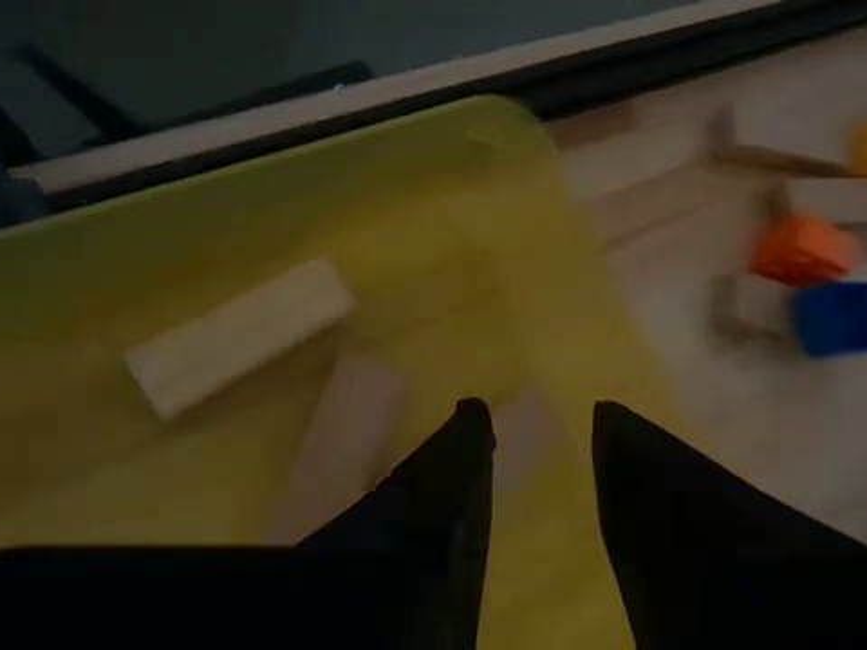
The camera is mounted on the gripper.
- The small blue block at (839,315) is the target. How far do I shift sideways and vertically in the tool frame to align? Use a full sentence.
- To line the gripper up with the small blue block at (839,315) in its own frame, it should move 13.7 cm right and 2.4 cm down.
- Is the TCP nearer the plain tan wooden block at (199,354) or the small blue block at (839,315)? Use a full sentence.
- Of the plain tan wooden block at (199,354) and the small blue block at (839,315), the manipulator's fingertips sit nearer to the plain tan wooden block.
